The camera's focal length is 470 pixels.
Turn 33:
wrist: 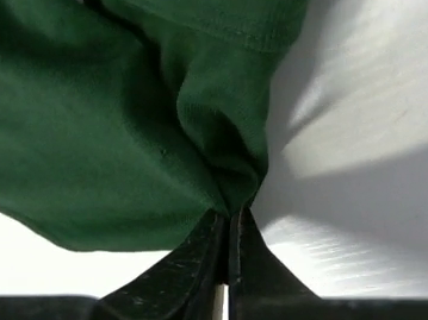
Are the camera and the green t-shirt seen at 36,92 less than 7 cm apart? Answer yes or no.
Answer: No
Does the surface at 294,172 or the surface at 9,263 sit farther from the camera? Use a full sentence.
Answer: When the surface at 294,172 and the surface at 9,263 are compared by camera distance, the farther is the surface at 9,263.
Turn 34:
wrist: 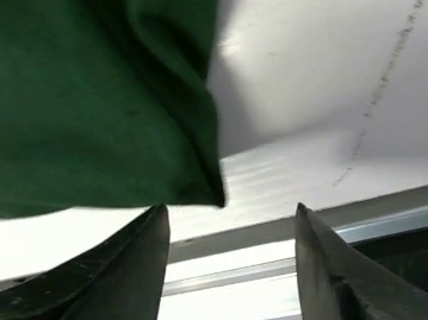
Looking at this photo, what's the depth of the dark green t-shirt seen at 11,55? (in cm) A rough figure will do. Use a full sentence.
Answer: The picture puts the dark green t-shirt seen at 11,55 at a depth of 16 cm.
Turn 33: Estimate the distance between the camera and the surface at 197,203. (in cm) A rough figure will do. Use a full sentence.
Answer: The picture puts the surface at 197,203 at a depth of 15 cm.
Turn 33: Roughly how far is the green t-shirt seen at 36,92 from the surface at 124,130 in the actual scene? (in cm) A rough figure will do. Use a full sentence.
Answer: The Euclidean distance from the green t-shirt seen at 36,92 to the surface at 124,130 measures 4 cm.
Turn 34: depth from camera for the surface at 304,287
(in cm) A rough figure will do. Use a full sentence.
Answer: The distance between the camera and the surface at 304,287 comes out to 12 cm.
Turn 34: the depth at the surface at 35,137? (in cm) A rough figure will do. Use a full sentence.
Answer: The surface at 35,137 sits 18 cm from the camera.
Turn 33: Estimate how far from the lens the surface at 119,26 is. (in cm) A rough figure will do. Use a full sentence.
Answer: From the lens, the surface at 119,26 is about 15 cm away.
